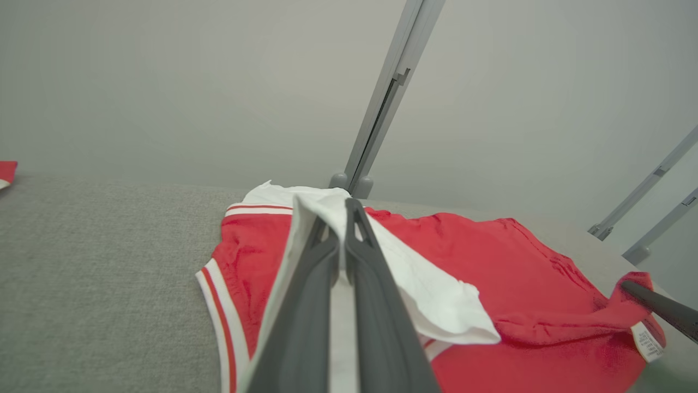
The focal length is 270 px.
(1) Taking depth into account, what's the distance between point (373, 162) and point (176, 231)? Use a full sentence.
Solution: The distance of point (373, 162) from point (176, 231) is about 486mm.
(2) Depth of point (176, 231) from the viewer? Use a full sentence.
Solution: The camera is separated from point (176, 231) by 225mm.
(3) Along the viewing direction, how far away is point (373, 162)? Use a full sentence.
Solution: In camera coordinates, point (373, 162) has a depth of 653mm.
